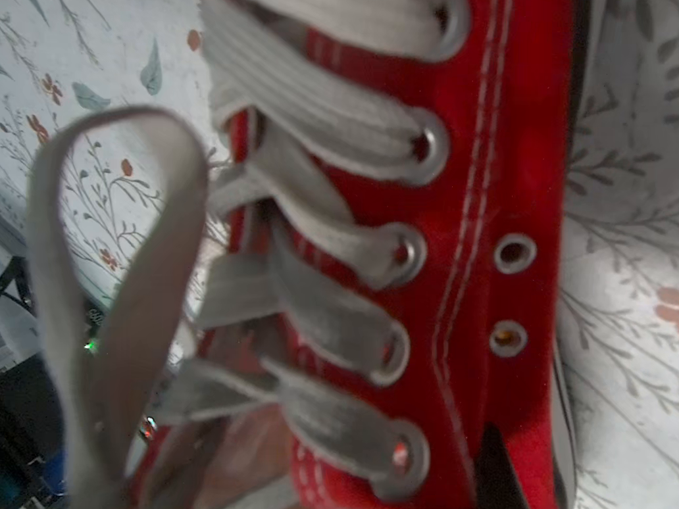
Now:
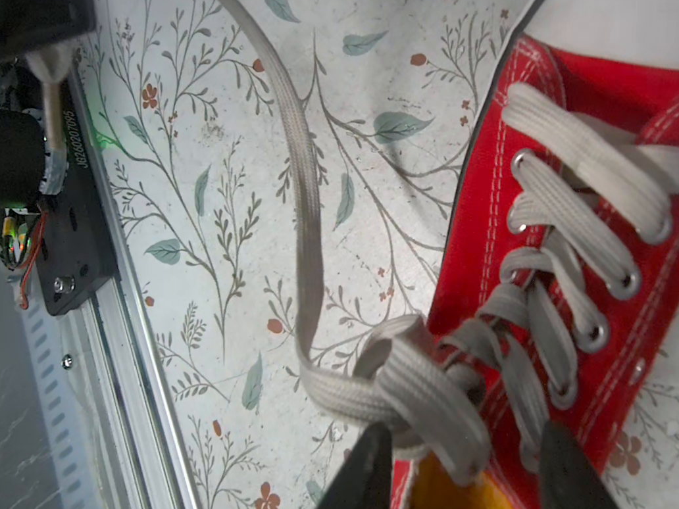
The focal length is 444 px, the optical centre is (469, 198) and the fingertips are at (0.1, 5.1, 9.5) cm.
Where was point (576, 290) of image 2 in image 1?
[325, 218]
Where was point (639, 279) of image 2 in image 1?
[441, 134]
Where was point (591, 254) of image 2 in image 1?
[326, 139]
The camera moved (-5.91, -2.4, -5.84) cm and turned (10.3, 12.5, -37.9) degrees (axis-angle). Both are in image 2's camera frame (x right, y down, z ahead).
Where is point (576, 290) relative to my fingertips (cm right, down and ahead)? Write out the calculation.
Match in image 1: (325, 218)
Lens distortion: small
With the camera's turn undone = (325, 218) rotated by (-10.3, -12.5, 37.9) degrees = (208, 163)
Disparity in x = 208 − 576 = -368 px
Pixels from centre = 208 − 469 = -261 px
Depth = (focal length × move right − pixels from centre × move ahead) / disparity = (444 × (-5.91) − (-261) × (-5.84)) / (-368) = (-2624.04 − 1524.24) / (-368) = -4148.28 / (-368) = 11.3 cm
Right of the camera = (x − centre x) × depth / focal length = (576 − 469) × 11.3 / 444 = 2.7 cm
Down from the camera = (y − centre y) × depth / focal length = (290 − 198) × 11.3 / 444 = 2.3 cm
Offset = (right, down, depth) − fingertips = (2.7, 2.3, 11.3) − (0.1, 5.1, 9.5) = (2.6, -2.8, 1.8) cm
If I closed now, would that point be between the fingertips? no
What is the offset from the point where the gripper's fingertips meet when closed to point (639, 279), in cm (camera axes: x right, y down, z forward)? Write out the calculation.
Match in image 1: (441, 134)
Lens distortion: small
With the camera's turn undone = (441, 134) rotated by (-10.3, -12.5, 37.9) degrees = (370, 173)
Disparity in x = 370 − 639 = -269 px
Pixels from centre = 370 − 469 = -99 px
Depth = (focal length × move right − pixels from centre × move ahead) / disparity = (444 × (-5.91) − (-99) × (-5.84)) / (-269) = (-2624.04 − 578.16) / (-269) = -3202.2 / (-269) = 11.9 cm
Right of the camera ≈ 4.6 cm
Down from the camera ≈ 2.0 cm
Offset = (right, down, depth) − fingertips = (4.6, 2.0, 11.9) − (0.1, 5.1, 9.5) = (4.5, -3.1, 2.4) cm
If I closed now, would that point be between the fingertips? no
